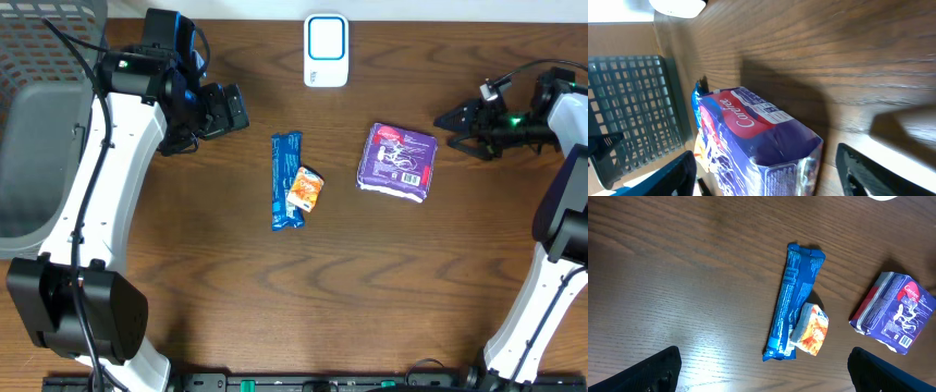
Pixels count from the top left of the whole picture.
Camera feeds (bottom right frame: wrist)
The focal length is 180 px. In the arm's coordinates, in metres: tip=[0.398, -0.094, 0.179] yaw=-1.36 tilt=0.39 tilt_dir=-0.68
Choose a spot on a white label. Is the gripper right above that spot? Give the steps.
White label: pixel (903, 338)
Where the gripper would land: (724, 291)
Gap right in the image: about 0.319 m
Gap up in the image: about -0.095 m
Image right, in the arm's axes = (cos(yaw), sin(yaw)) = (cos(-1.36), sin(-1.36)) = (0.209, -0.978)
Image up, in the arm's axes = (-sin(yaw), cos(yaw)) = (0.978, 0.209)
Move = gap right * image right + gap up * image up = 0.319 * (0.209, -0.978) + (-0.095) * (0.978, 0.209) = (-0.026, -0.332) m
Target = tip + move = (0.398, -0.094) + (-0.026, -0.332) = (0.372, -0.426) m
Length of the move = sqrt((-0.026)^2 + (-0.332)^2) = 0.333 m
Lined up (within 0.02 m)? 0.333 >= 0.02, so no
